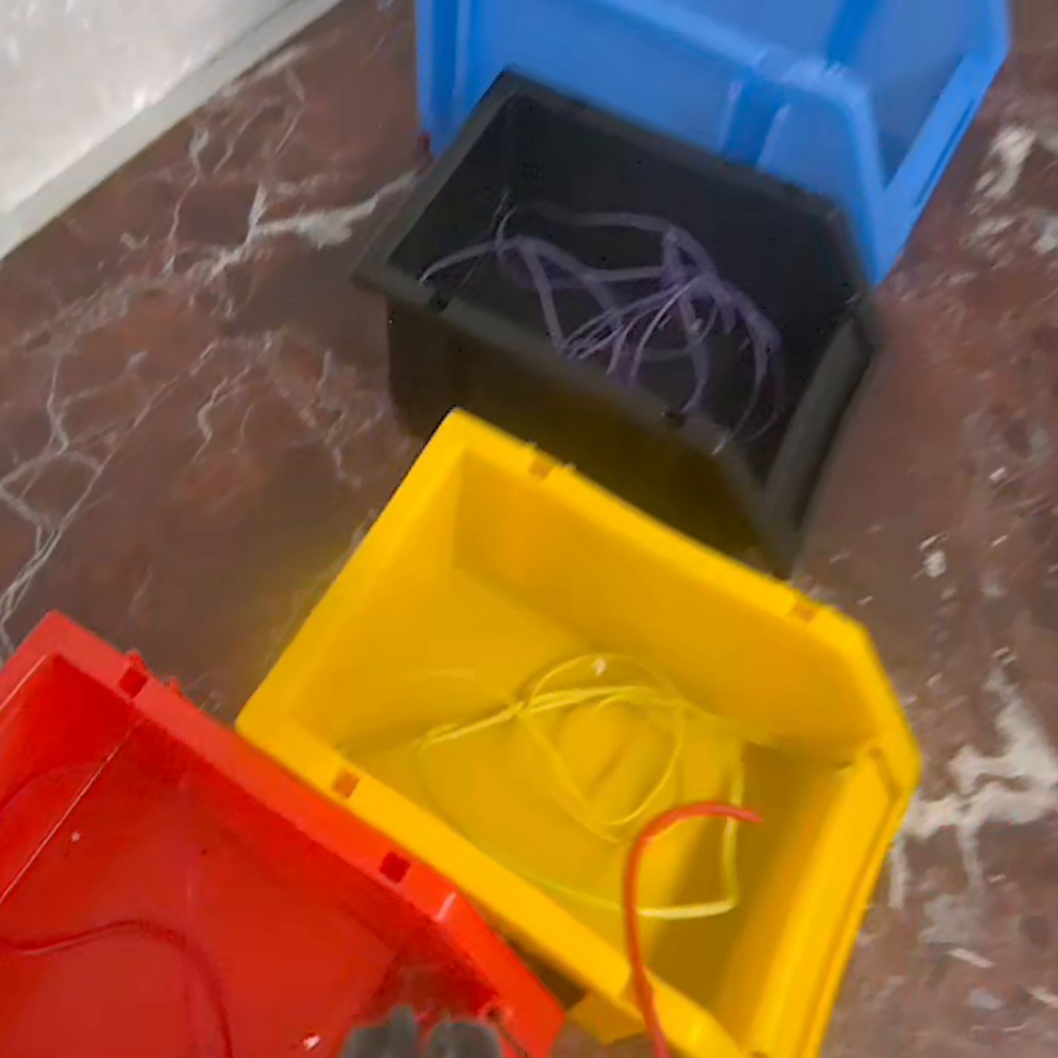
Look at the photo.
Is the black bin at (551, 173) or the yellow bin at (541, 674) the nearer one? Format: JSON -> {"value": "yellow bin"}
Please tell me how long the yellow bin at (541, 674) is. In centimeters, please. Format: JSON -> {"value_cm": 18.4}
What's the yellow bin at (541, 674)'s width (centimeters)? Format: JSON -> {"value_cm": 12.2}
